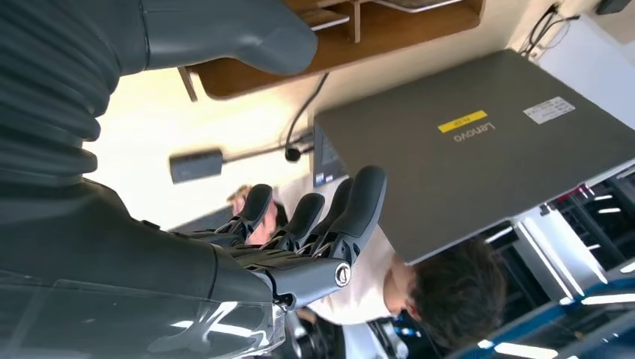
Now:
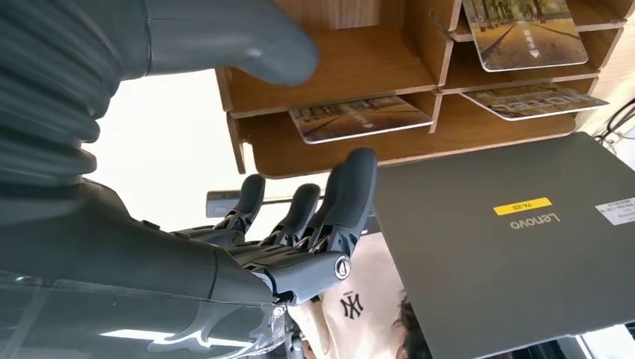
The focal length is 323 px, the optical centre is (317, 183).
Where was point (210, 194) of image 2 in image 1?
[172, 158]
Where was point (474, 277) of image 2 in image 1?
[427, 187]
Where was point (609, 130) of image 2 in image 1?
[532, 44]
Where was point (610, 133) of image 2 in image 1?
[534, 47]
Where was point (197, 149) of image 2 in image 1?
[149, 112]
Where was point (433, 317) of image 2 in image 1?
[396, 226]
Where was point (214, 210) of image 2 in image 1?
[180, 175]
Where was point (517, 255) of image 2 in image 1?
[462, 162]
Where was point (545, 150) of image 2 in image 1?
[478, 69]
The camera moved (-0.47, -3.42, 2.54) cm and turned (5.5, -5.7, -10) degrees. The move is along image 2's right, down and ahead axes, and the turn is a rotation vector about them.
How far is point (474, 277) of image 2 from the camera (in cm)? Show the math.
In image 1: (427, 187)
Lens distortion: small
Corrected for the turn = (427, 187) rotated by (-5.5, 5.7, 10) degrees = (460, 242)
Parallax in y = 242 − 277 = -35 px
Pixels from centre = 242 − 183 = 59 px
Depth = (focal length × move down − pixels from centre × move ahead) ÷ parallax = (323 × (-3.42) − 59 × 2.54) ÷ (-35) = (-1104.66 − 149.86) ÷ (-35) = -1254.52 ÷ (-35) = 35.8 cm
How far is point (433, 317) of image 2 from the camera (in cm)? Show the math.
In image 1: (396, 226)
Lens distortion: small
Corrected for the turn = (396, 226) rotated by (-5.5, 5.7, 10) degrees = (421, 276)
Parallax in y = 276 − 317 = -41 px
Pixels from centre = 276 − 183 = 93 px
Depth = (focal length × move down − pixels from centre × move ahead) ÷ parallax = (323 × (-3.42) − 93 × 2.54) ÷ (-41) = (-1104.66 − 236.22) ÷ (-41) = -1340.88 ÷ (-41) = 32.7 cm
